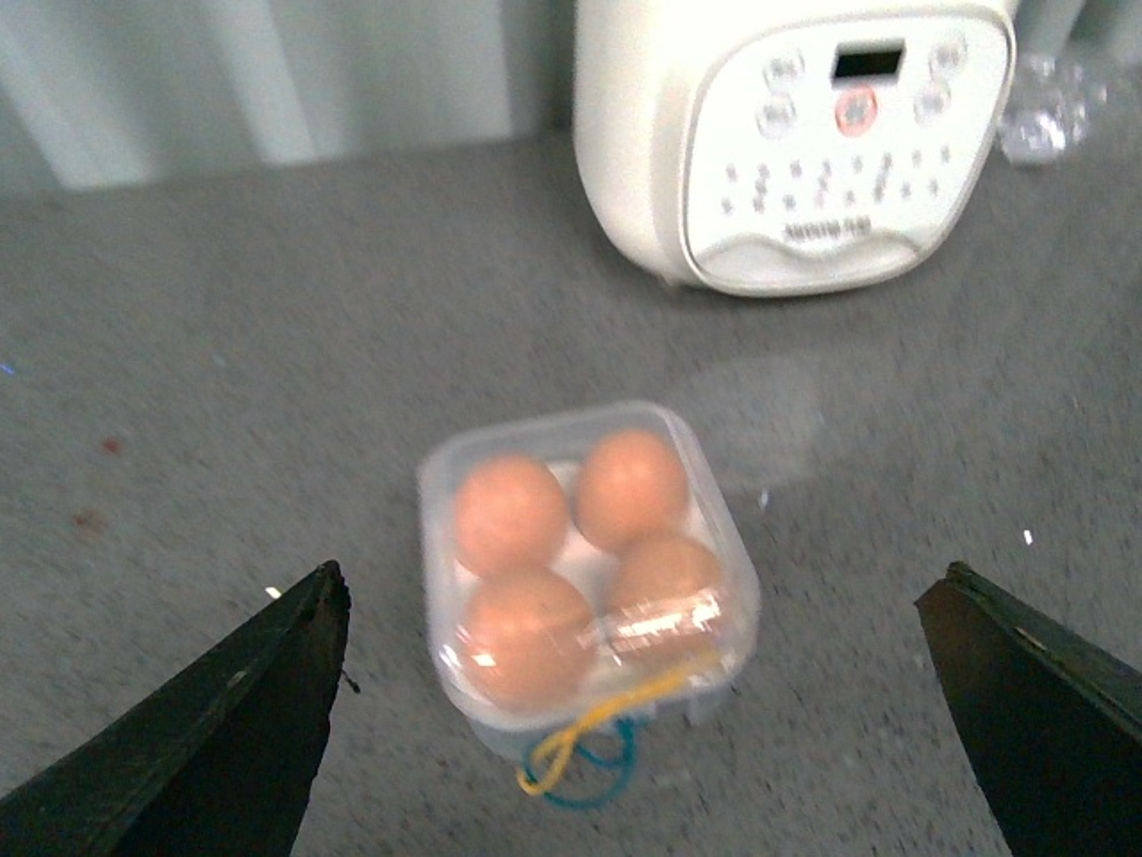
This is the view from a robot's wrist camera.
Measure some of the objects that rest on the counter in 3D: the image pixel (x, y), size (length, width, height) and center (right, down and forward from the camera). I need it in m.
- clear plastic container: [521, 656]; [0.095, 0.092, 0.065]; [0.001, 0.053, 0.239] m

